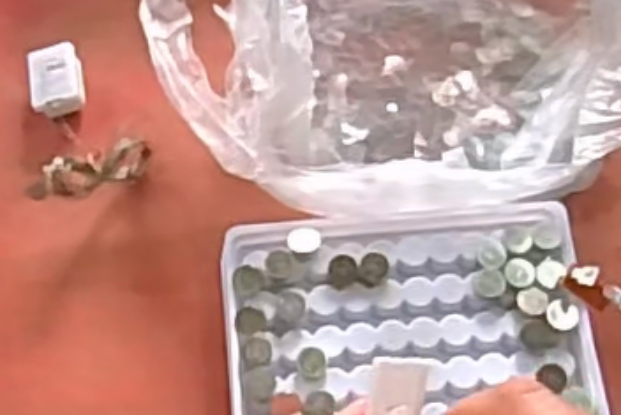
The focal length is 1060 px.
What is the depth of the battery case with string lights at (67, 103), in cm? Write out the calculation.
Edges: (69, 43), (69, 197)
Physical size ≈ 6.2 cm
Size in the image = 197 − 43 = 154 px
Depth = focal length × physical size ÷ size in the image = 1060 × 6.2 ÷ 154 = 42.7 cm
